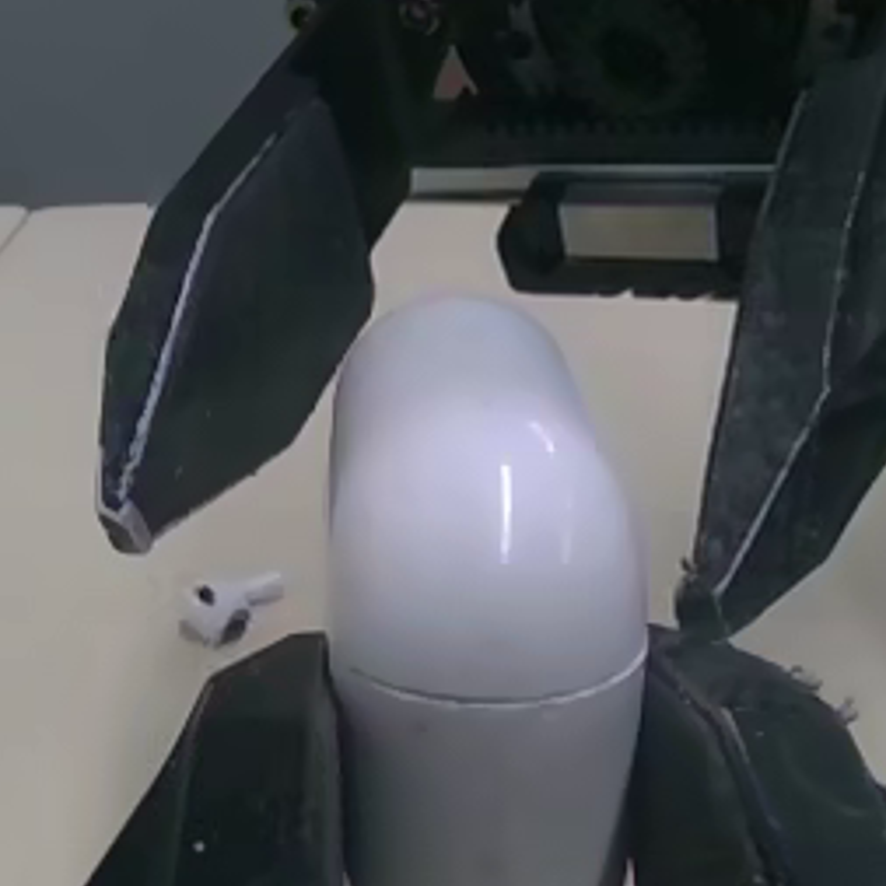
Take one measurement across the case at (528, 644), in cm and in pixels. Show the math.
Real span: about 1.9 cm
Edges: (330, 644), (646, 644)
Apparent span = 646 - 330 = 316 px
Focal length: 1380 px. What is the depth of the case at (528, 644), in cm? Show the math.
Depth = focal length * real span / apparent span = 1380 * 1.9 / 316 = 8.3 cm
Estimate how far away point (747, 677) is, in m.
0.083
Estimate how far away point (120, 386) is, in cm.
12.0
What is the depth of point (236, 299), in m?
0.134
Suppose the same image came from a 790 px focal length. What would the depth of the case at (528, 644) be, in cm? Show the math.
Depth = focal length * real span / apparent span = 790 * 1.9 / 316 = 4.8 cm
